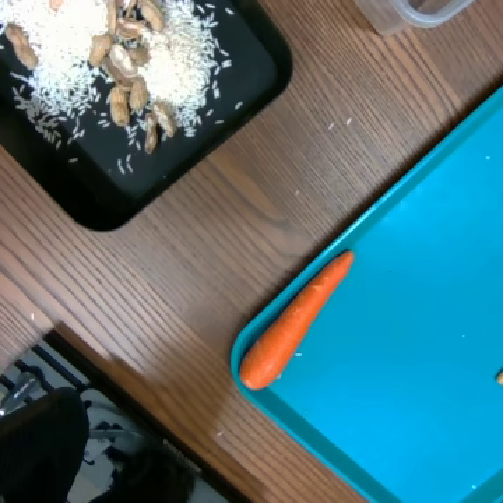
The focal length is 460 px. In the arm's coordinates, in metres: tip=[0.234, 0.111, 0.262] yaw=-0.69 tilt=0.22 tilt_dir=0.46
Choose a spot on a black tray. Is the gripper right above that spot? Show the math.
Black tray: pixel (94, 210)
Going straight down, the gripper lands at: (272, 208)
Offset right in the image ≈ -0.135 m
Offset up in the image ≈ -0.001 m
Image right, in the arm's axes = (cos(yaw), sin(yaw)) = (cos(-0.69), sin(-0.69)) = (0.771, -0.637)
Image up, in the arm's axes = (-sin(yaw), cos(yaw)) = (0.637, 0.771)
Move = offset right × image right + offset up × image up = -0.135 × (0.771, -0.637) + (-0.001) × (0.637, 0.771) = (-0.105, 0.085) m
New position = tip + move = (0.234, 0.111) + (-0.105, 0.085) = (0.129, 0.196) m
Distance to move = √((-0.105)² + 0.085²) = 0.135 m
Lined up (within 0.02 m)? 0.135 ≥ 0.02, so no
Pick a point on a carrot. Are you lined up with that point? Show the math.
Carrot: pixel (295, 320)
Going straight down, the gripper lands at: (272, 208)
Offset right in the image ≈ 0.017 m
Offset up in the image ≈ -0.085 m
Image right, in the arm's axes = (cos(yaw), sin(yaw)) = (cos(-0.69), sin(-0.69)) = (0.771, -0.637)
Image up, in the arm's axes = (-sin(yaw), cos(yaw)) = (0.637, 0.771)
Move = offset right × image right + offset up × image up = 0.017 × (0.771, -0.637) + (-0.085) × (0.637, 0.771) = (-0.041, -0.076) m
New position = tip + move = (0.234, 0.111) + (-0.041, -0.076) = (0.193, 0.035) m
Distance to move = √((-0.041)² + (-0.076)²) = 0.086 m
Lined up (within 0.02 m)? 0.086 ≥ 0.02, so no
